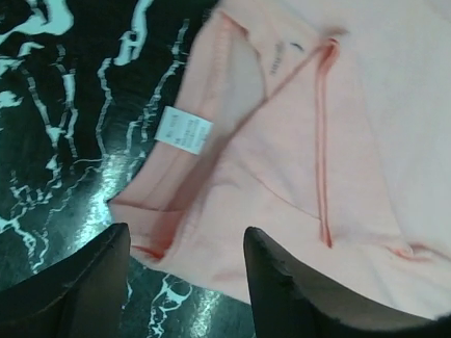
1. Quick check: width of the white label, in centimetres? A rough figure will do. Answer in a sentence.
I'd estimate 3 centimetres.
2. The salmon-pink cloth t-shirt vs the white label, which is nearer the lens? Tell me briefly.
The white label, I think.
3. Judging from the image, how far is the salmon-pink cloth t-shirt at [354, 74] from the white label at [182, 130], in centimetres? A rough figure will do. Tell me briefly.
Around 16 centimetres.
